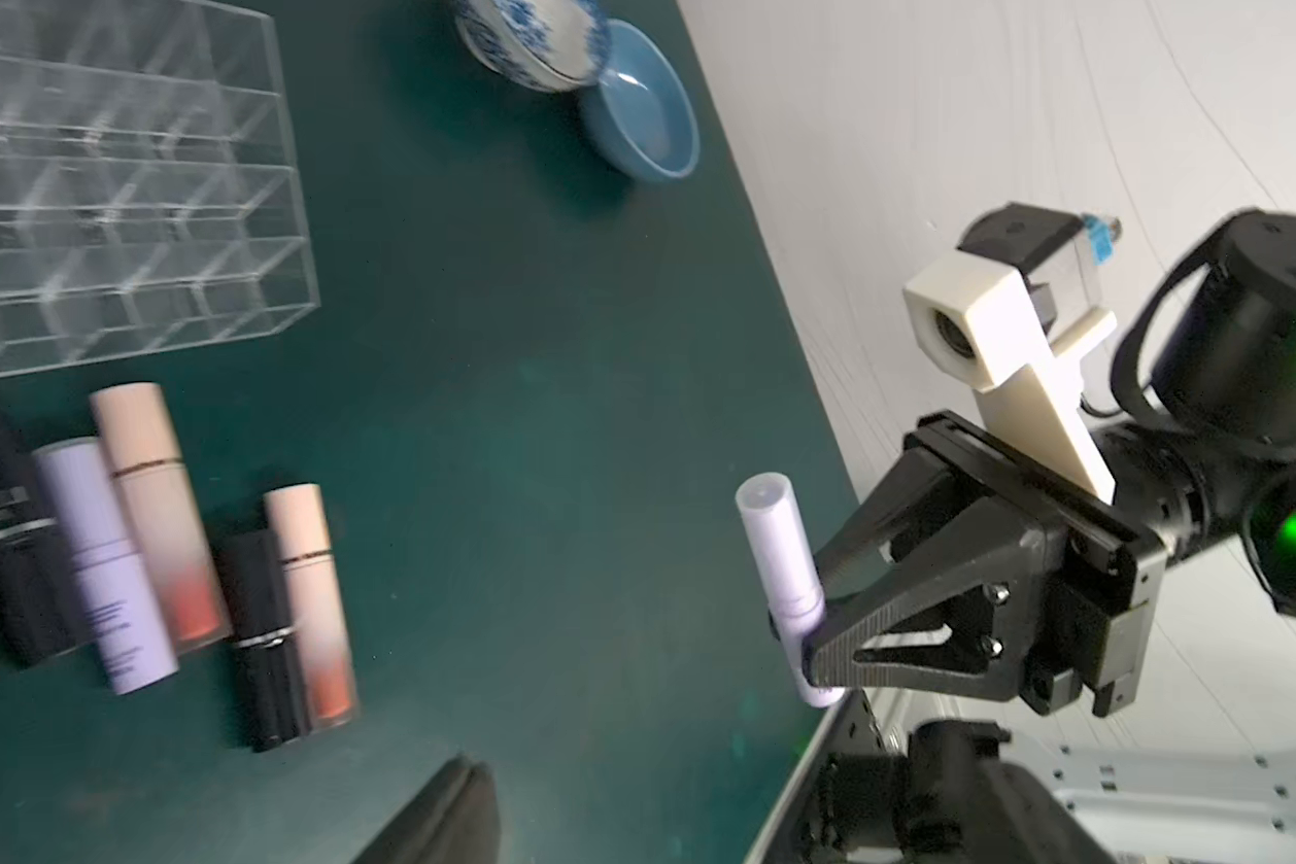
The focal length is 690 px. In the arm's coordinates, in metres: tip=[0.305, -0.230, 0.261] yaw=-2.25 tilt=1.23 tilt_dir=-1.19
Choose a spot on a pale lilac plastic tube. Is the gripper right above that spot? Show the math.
Pale lilac plastic tube: at (769, 510)
Where the gripper would land: (115, 813)
Error right in the picture ≈ 0.065 m
Error up in the picture ≈ 0.068 m
Picture right, in the arm's axes = (cos(yaw), sin(yaw)) = (cos(-2.25), sin(-2.25)) = (-0.628, -0.778)
Picture up, in the arm's axes = (-sin(yaw), cos(yaw)) = (0.778, -0.628)
Move = error right · picture right + error up · picture up = 0.065 · (-0.628, -0.778) + 0.068 · (0.778, -0.628) = (0.012, -0.093) m
Goal = tip + move = (0.305, -0.230) + (0.012, -0.093) = (0.317, -0.323) m
Distance to move = √(0.012² + (-0.093)²) = 0.094 m
Lined up (within 0.02 m)? 0.094 ≥ 0.02, so no
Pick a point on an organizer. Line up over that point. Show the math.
Organizer: at (13, 256)
Where the gripper would land: (115, 813)
Error right in the picture ≈ -0.085 m
Error up in the picture ≈ 0.156 m
Picture right, in the arm's axes = (cos(yaw), sin(yaw)) = (cos(-2.25), sin(-2.25)) = (-0.628, -0.778)
Picture up, in the arm's axes = (-sin(yaw), cos(yaw)) = (0.778, -0.628)
Move = error right · picture right + error up · picture up = -0.085 · (-0.628, -0.778) + 0.156 · (0.778, -0.628) = (0.175, -0.032) m
Goal = tip + move = (0.305, -0.230) + (0.175, -0.032) = (0.480, -0.262) m
Distance to move = √(0.175² + (-0.032)²) = 0.178 m
Already lined up (within 0.02 m)? 0.178 ≥ 0.02, so no
